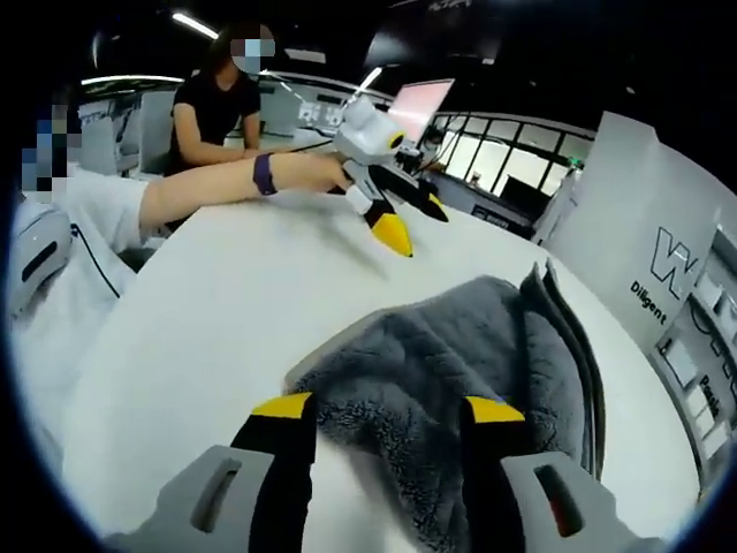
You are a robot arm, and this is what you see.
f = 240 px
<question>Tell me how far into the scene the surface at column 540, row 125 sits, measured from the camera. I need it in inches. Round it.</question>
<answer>104 inches</answer>
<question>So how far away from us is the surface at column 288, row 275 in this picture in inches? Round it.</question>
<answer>8 inches</answer>
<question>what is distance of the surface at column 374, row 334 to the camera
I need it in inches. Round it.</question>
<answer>6 inches</answer>
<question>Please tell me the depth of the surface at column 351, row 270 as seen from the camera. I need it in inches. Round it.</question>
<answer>10 inches</answer>
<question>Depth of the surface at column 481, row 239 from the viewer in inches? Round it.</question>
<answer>22 inches</answer>
